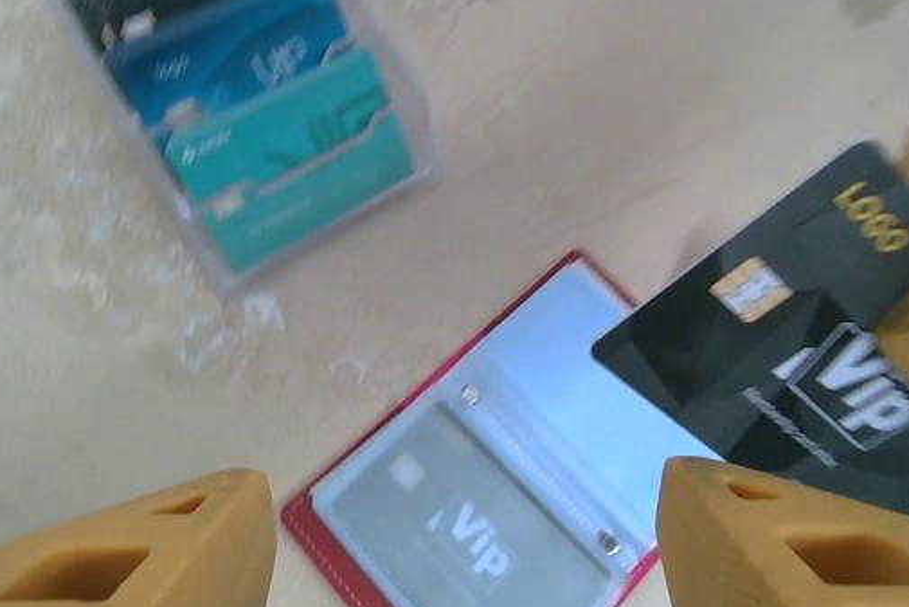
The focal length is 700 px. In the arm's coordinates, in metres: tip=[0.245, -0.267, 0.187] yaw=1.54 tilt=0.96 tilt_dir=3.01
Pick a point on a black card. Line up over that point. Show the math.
Black card: pixel (755, 348)
Where the gripper would land: (391, 563)
Offset right in the image ~ 0.051 m
Offset up in the image ~ 0.025 m
Image right, in the arm's axes = (cos(yaw), sin(yaw)) = (cos(1.54), sin(1.54)) = (0.031, 1.000)
Image up, in the arm's axes = (-sin(yaw), cos(yaw)) = (-1.000, 0.031)
Move = offset right * image right + offset up * image up = 0.051 * (0.031, 1.000) + 0.025 * (-1.000, 0.031) = (-0.023, 0.052) m
Goal = tip + move = (0.245, -0.267) + (-0.023, 0.052) = (0.222, -0.215) m
Distance to move = sqrt((-0.023)**2 + 0.052**2) = 0.057 m
Already lined up (within 0.02 m)? 0.057 >= 0.02, so no
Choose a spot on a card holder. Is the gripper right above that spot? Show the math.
Card holder: pixel (479, 532)
Where the gripper would land: (391, 563)
Offset right in the image ~ 0.030 m
Offset up in the image ~ 0.010 m
Image right, in the arm's axes = (cos(yaw), sin(yaw)) = (cos(1.54), sin(1.54)) = (0.031, 1.000)
Image up, in the arm's axes = (-sin(yaw), cos(yaw)) = (-1.000, 0.031)
Move = offset right * image right + offset up * image up = 0.030 * (0.031, 1.000) + 0.010 * (-1.000, 0.031) = (-0.009, 0.030) m
Goal = tip + move = (0.245, -0.267) + (-0.009, 0.030) = (0.236, -0.237) m
Distance to move = sqrt((-0.009)**2 + 0.030**2) = 0.031 m
Lined up (within 0.02 m)? 0.031 >= 0.02, so no
